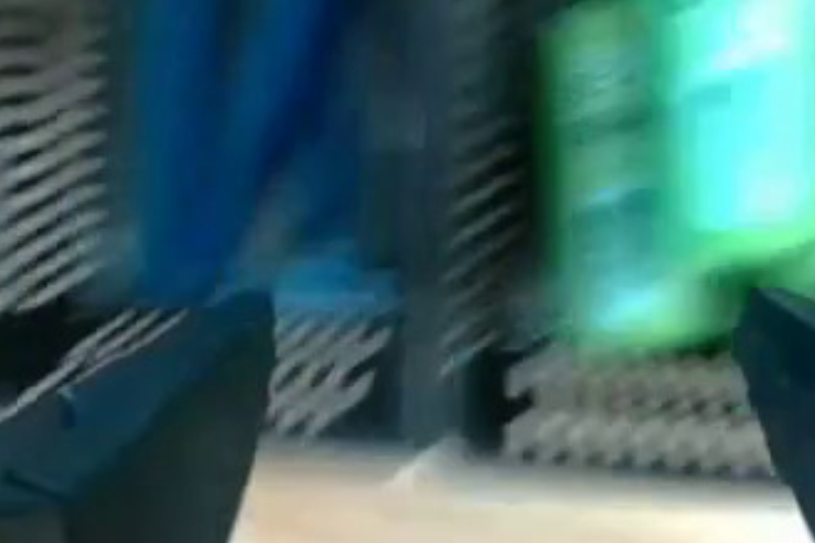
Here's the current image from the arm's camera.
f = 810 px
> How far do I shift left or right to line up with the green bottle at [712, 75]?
Right 1.8 inches
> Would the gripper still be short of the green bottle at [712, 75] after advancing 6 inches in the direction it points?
No
